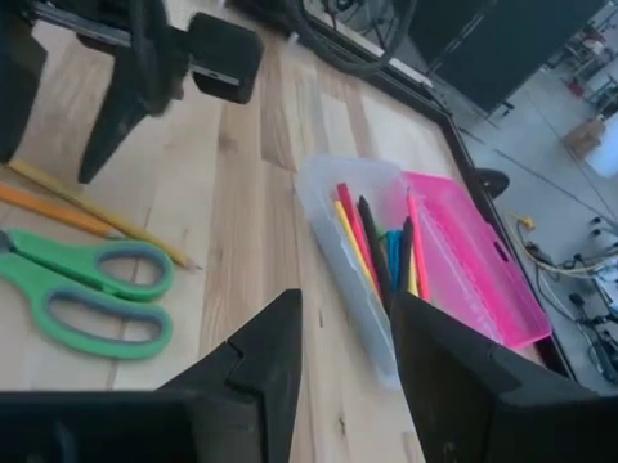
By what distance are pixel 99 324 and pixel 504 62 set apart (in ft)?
13.655

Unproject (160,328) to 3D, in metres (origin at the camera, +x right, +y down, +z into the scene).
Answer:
(-0.086, 0.056, 0.241)

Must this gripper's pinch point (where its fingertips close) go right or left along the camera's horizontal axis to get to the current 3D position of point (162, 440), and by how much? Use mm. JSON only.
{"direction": "left", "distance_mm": 23}

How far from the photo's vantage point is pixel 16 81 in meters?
0.215

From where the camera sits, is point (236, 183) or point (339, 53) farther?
point (339, 53)

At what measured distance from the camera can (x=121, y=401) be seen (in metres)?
0.035

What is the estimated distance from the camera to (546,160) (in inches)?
170.78

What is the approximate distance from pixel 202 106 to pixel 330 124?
0.569 feet

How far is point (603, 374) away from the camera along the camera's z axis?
240.9 centimetres

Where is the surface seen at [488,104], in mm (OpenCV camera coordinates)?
(1697, -1198, 3947)

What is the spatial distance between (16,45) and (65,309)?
137mm

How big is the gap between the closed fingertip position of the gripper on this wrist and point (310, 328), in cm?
20.7

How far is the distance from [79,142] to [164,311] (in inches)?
5.56

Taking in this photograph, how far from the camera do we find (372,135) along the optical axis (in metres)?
0.561

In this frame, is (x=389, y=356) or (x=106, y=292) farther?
(x=389, y=356)

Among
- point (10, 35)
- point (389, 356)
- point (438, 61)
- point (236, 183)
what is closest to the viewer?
point (10, 35)

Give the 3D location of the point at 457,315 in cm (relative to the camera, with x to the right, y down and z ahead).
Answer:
(13.9, 7.9, 39.2)

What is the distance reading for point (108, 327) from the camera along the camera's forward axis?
0.750ft

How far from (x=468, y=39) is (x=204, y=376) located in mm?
4067

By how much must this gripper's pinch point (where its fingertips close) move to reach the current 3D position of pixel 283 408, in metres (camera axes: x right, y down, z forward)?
(-0.015, 0.013, -0.035)

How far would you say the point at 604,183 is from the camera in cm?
481.7

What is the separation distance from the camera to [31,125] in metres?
0.277

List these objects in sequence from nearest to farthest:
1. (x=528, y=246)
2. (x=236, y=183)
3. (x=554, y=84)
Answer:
(x=236, y=183) < (x=528, y=246) < (x=554, y=84)

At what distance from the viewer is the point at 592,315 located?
2.814m

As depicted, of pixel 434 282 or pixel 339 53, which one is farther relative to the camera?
pixel 339 53

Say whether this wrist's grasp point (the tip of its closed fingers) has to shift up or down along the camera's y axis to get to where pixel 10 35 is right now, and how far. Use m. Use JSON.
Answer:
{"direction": "up", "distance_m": 0.116}

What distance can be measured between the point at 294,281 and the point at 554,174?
4652mm
